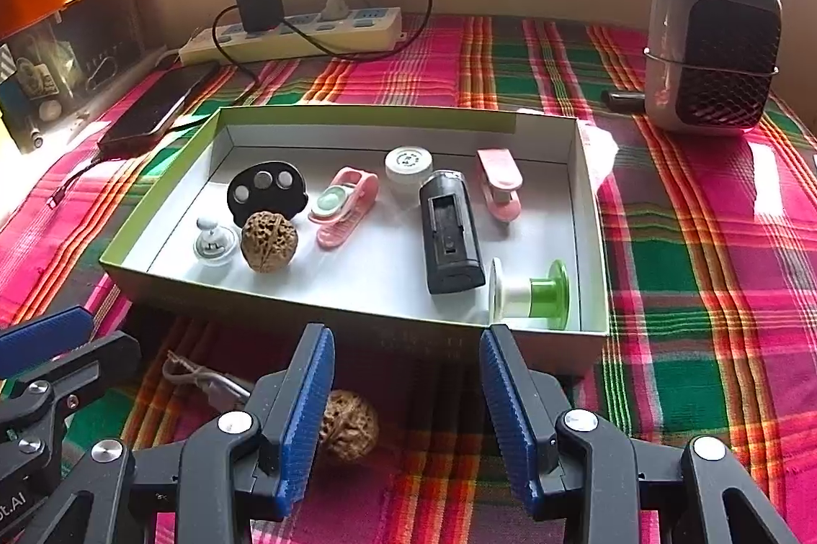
Q1. What's the grasp width for the walnut, in cm? No need to be exact.
A1. 3 cm, roughly.

Q2. Estimate the distance between the camera and the shallow open box. In cm, please. No need to be exact.
A2. It's about 17 cm away.

Q3. Please tell me whether the walnut or the green-and-white spool is farther from the camera.
A3. The walnut lies farther out.

Q4. Say the depth of the small grey heater. In cm, please. No need to be exact.
A4. Roughly 23 cm.

